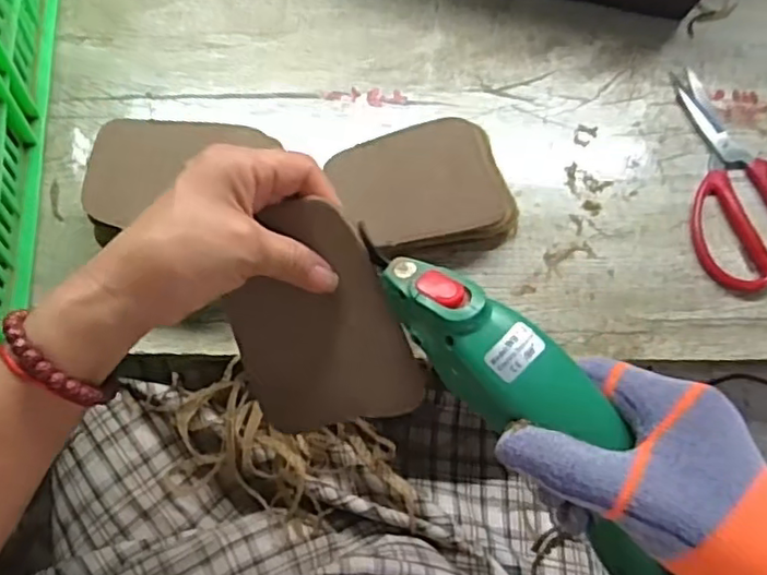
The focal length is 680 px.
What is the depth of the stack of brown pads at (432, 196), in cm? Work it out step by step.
Endpoints: (345, 216), (498, 166)
Real size ≈ 12.0 cm
Size in the image = √((498 - 345)² + (216 - 166)²) = 161 px
Distance from the camera = focal length · real size / size in the image = 680 · 12.0 / 161 = 50.7 cm
